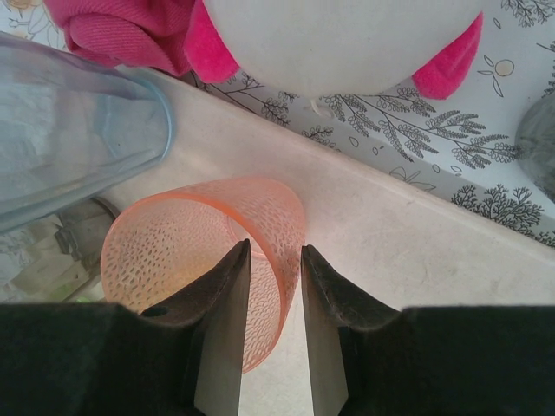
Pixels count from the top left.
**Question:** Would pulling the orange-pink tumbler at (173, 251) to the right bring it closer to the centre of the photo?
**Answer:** yes

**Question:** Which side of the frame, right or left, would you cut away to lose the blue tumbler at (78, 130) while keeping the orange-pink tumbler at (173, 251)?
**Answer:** left

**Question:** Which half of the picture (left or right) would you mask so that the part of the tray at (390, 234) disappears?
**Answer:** right

